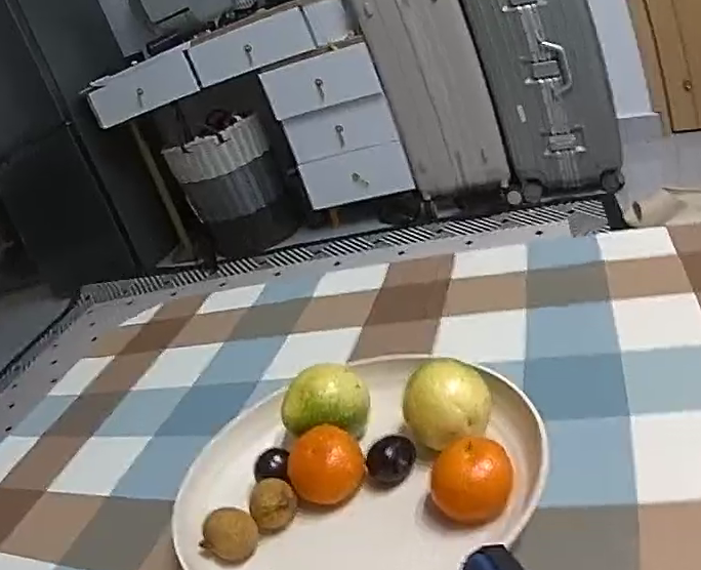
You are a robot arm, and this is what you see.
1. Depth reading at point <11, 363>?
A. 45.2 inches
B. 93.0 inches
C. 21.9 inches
B
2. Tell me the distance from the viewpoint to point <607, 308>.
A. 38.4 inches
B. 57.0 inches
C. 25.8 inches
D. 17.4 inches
D
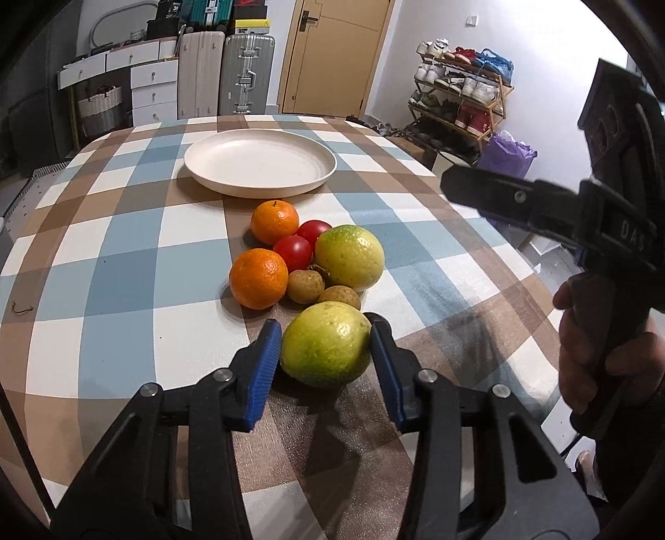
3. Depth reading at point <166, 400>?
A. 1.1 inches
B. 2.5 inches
B
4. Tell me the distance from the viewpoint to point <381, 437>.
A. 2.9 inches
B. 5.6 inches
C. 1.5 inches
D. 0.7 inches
B
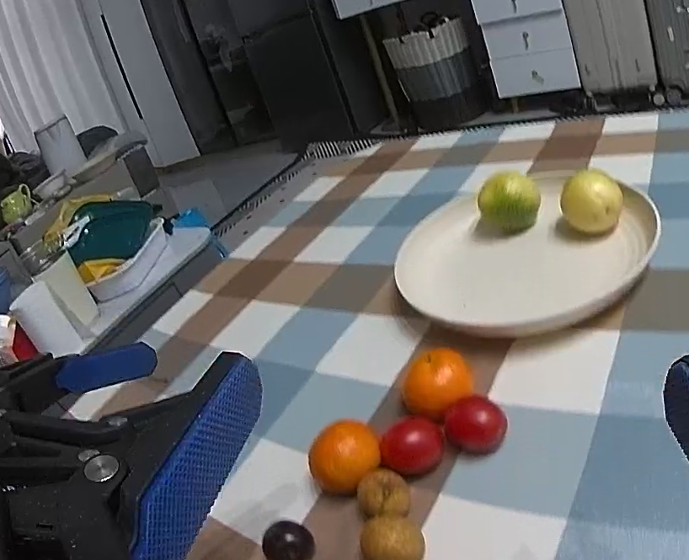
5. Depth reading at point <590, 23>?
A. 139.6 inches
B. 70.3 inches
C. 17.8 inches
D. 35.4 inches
B
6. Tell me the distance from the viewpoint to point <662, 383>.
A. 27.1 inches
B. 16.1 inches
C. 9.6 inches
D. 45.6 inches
C
